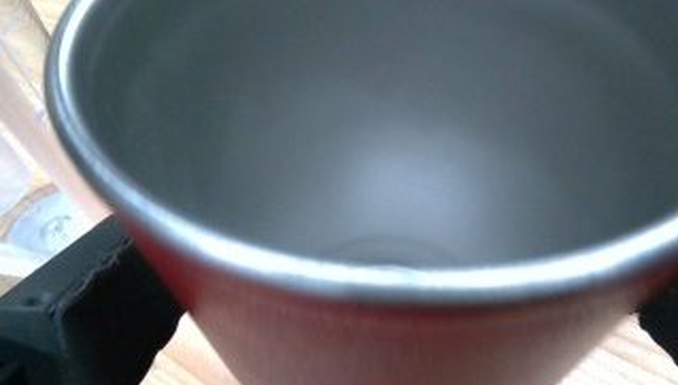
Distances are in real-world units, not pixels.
[request] Please compute the straight-line distance between pixel (43, 139) and pixel (56, 162).
[reply] Around 9 millimetres
[request] Camera-to-pixel (651, 354) range?
[reply] Around 154 millimetres
[request] If I drew a straight line from pixel (651, 354) to pixel (636, 379), how long would it be?
[reply] Around 12 millimetres
[request] Give me the range from the camera to pixel (43, 139).
[reply] Around 147 millimetres
[request] Say the depth of pixel (56, 162).
[reply] Around 153 millimetres
[request] Quick one: depth of pixel (619, 345)?
[reply] Around 156 millimetres
